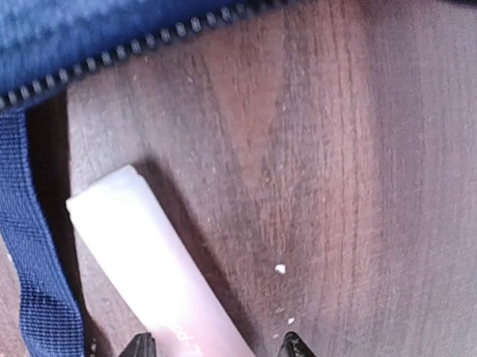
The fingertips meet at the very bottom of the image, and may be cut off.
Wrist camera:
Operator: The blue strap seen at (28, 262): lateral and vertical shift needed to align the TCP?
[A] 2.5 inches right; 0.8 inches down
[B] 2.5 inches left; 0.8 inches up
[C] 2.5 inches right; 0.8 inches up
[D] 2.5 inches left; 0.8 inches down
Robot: B
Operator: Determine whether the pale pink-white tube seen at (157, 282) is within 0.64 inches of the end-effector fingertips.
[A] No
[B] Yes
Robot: A
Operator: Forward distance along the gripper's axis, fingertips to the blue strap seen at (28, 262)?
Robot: 0.5 inches
